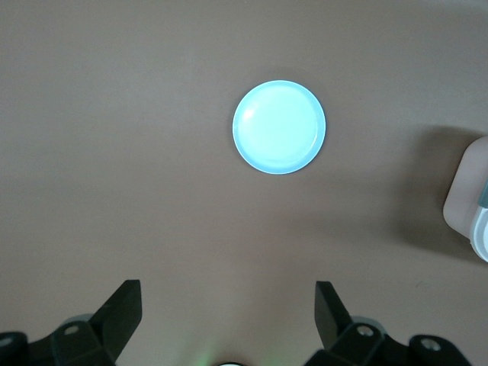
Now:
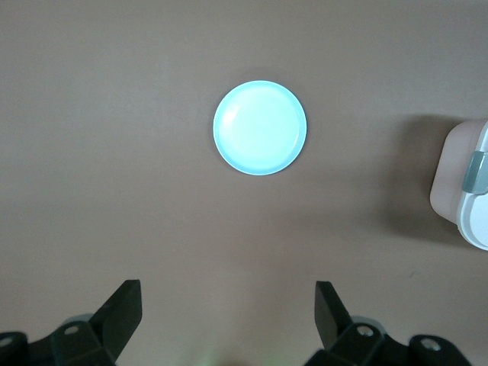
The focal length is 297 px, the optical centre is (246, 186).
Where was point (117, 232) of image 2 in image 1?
[131, 218]
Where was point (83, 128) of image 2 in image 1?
[106, 115]
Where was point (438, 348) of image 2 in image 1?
on the gripper
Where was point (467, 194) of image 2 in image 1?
[482, 209]
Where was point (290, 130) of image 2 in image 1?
[309, 131]
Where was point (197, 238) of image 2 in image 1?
[208, 231]
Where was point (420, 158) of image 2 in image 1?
[437, 170]
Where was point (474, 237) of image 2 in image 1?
[486, 253]
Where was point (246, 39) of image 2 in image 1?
[272, 38]
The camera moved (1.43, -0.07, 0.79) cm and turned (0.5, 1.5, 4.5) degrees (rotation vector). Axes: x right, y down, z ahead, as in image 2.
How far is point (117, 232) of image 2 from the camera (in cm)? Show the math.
Match in image 1: (131, 218)
Lens distortion: small
Corrected for the turn = (131, 218) rotated by (-0.5, -1.5, -4.5) degrees = (125, 230)
Parallax in x = 125 - 117 = 8 px, too small to triangulate
Depth by eye ≈ 65.7 cm
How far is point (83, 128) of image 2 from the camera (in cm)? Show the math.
Match in image 1: (106, 115)
Lens distortion: small
Corrected for the turn = (106, 115) rotated by (-0.5, -1.5, -4.5) degrees = (92, 128)
Parallax in x = 92 - 83 = 9 px, too small to triangulate
Depth by eye ≈ 62.3 cm
